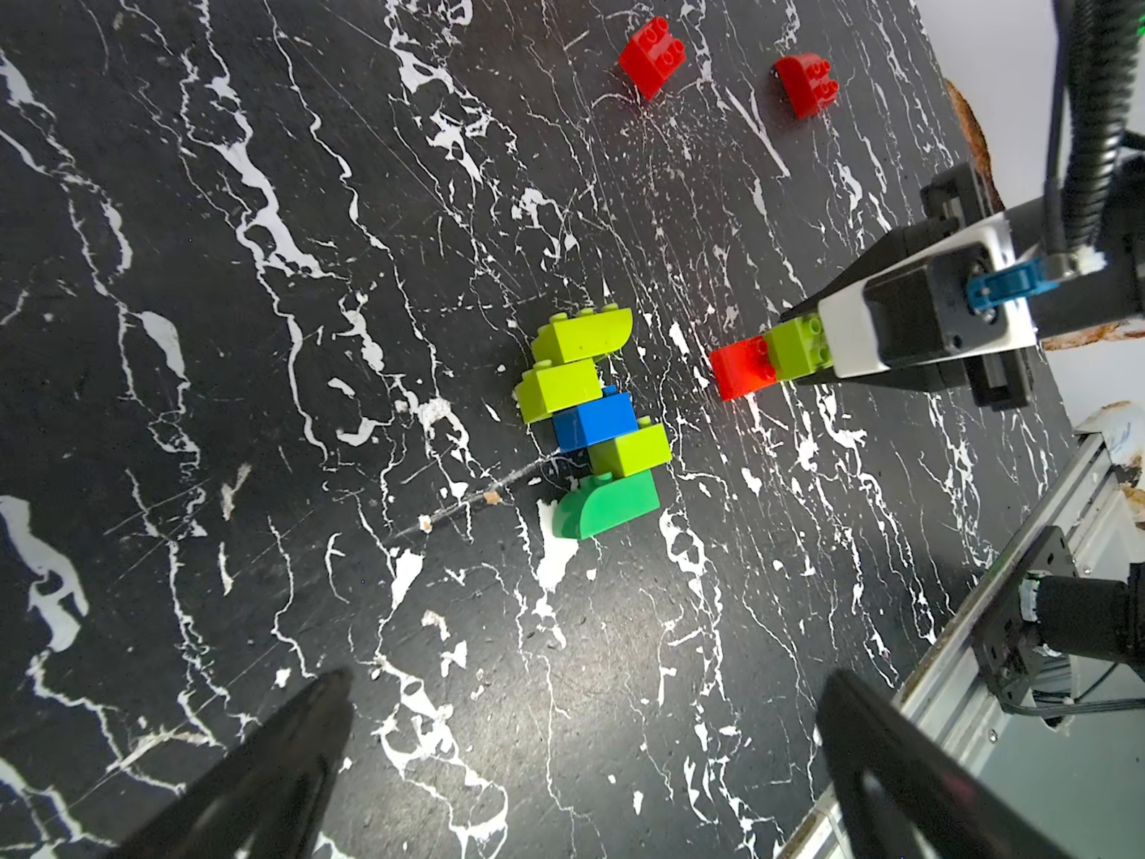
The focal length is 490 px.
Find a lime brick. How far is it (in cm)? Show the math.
Position in the image: (640, 450)
Edge pixels: (590, 463), (666, 435)
Apparent span = √((666 − 590)² + (463 − 435)²) = 81 px
Real span ≈ 4.1 cm
Depth = focal length × real span ÷ apparent span = 490 × 4.1 ÷ 81 = 24.8 cm
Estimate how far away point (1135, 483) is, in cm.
59.0
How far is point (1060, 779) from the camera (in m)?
0.43
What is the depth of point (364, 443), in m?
0.21
